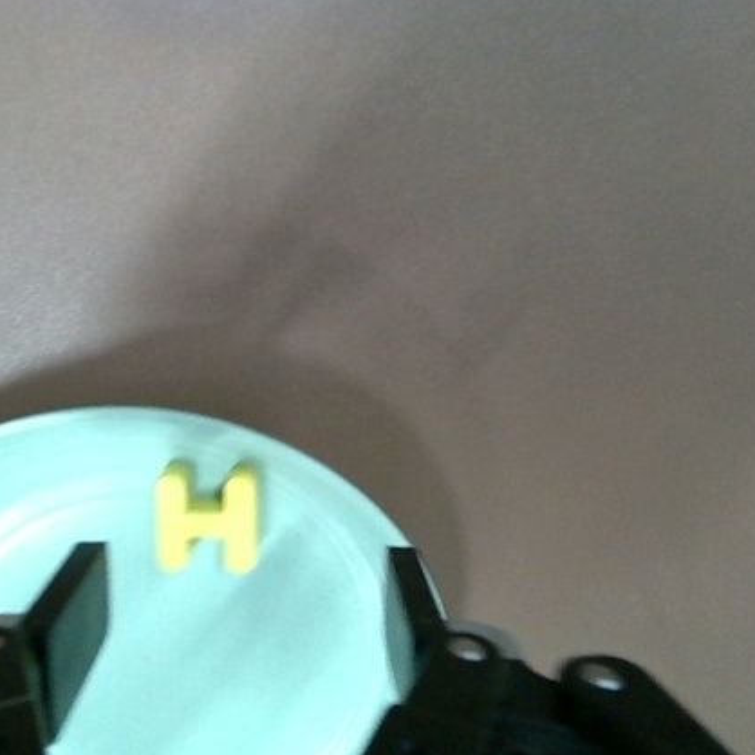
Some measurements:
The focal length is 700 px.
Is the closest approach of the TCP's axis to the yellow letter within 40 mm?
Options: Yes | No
Yes
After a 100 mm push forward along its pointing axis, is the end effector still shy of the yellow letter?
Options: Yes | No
No
